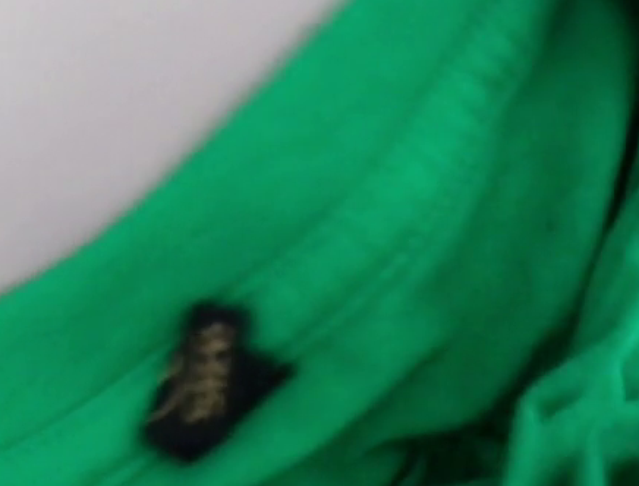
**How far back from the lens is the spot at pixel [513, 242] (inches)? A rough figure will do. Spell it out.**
Three inches

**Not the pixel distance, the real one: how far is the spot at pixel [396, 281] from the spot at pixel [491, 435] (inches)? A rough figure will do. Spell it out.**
One inch

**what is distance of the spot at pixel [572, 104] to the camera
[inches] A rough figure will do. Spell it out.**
Three inches

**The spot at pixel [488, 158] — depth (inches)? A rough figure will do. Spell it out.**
Three inches

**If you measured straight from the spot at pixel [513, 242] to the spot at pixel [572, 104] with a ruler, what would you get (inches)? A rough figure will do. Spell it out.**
One inch

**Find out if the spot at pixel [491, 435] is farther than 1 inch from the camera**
Yes

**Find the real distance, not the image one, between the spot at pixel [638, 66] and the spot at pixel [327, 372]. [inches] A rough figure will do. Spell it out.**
Three inches

